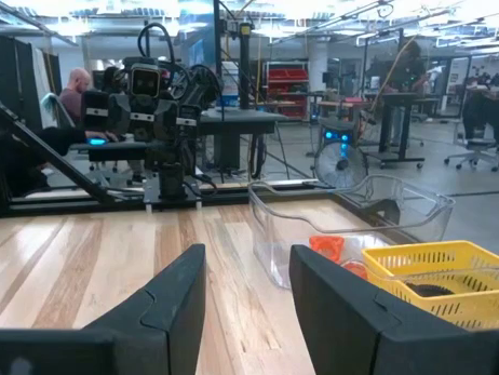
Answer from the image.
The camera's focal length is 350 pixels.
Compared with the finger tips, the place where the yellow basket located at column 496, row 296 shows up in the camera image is lower.
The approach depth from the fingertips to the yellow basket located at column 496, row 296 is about 190 mm.
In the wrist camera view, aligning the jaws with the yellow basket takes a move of 266 mm right and 156 mm down.
